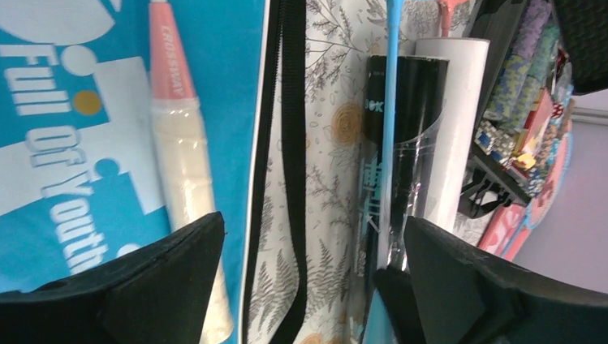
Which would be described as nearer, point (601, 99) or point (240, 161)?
point (240, 161)

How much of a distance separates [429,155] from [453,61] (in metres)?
0.089

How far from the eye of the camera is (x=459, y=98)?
314 millimetres

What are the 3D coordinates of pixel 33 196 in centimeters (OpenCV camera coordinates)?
(-12.6, 1.2, 16.6)

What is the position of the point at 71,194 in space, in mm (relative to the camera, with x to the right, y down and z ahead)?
(-115, 11, 176)

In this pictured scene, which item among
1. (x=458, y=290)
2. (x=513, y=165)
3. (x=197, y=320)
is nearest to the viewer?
(x=458, y=290)

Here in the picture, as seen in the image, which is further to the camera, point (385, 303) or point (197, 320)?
point (385, 303)

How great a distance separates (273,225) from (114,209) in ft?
0.408

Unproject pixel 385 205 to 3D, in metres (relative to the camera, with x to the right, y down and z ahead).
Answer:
(0.067, 0.028, 0.284)

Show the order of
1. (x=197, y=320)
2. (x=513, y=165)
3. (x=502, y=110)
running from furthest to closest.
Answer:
(x=513, y=165), (x=502, y=110), (x=197, y=320)

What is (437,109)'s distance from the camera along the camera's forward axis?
0.912 feet

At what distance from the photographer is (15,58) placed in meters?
0.151

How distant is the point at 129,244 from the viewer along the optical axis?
200mm

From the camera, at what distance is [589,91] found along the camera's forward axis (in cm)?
57.6

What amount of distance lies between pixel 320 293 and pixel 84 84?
0.890 ft

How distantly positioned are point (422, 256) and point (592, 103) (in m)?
0.932

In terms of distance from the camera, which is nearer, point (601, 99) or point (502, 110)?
point (502, 110)

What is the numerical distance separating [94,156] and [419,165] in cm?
22.8

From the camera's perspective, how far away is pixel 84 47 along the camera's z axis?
16.5cm

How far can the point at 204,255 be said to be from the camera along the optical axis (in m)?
0.127

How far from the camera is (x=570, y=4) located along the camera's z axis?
431mm

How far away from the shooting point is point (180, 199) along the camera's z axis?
0.637 feet

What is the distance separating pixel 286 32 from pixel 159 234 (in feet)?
0.493
